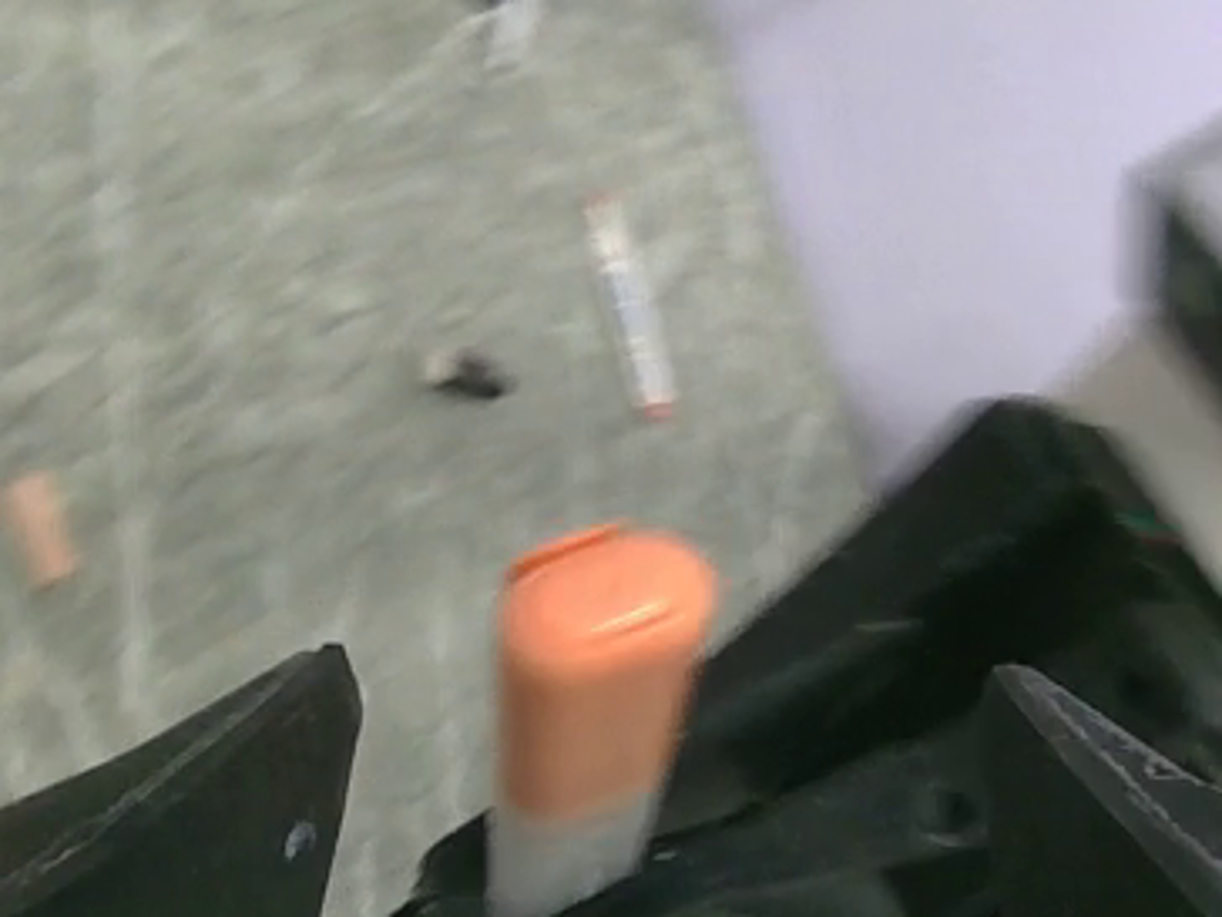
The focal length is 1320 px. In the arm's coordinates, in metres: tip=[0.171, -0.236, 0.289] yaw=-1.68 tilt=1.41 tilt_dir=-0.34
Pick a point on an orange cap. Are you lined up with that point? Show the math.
Orange cap: at (609, 609)
Spot straight below the gripper: (655, 691)
Error right in the picture ≈ -0.012 m
Error up in the picture ≈ 0.005 m
Picture right, in the arm's axes = (cos(yaw), sin(yaw)) = (cos(-1.68), sin(-1.68)) = (-0.109, -0.994)
Picture up, in the arm's axes = (-sin(yaw), cos(yaw)) = (0.994, -0.109)
Move = error right · picture right + error up · picture up = -0.012 · (-0.109, -0.994) + 0.005 · (0.994, -0.109) = (0.006, 0.011) m
Goal = tip + move = (0.171, -0.236) + (0.006, 0.011) = (0.177, -0.225) m
Length of the move = √(0.006² + 0.011²) = 0.013 m
Lined up (within 0.02 m)? 0.013 < 0.02, so yes
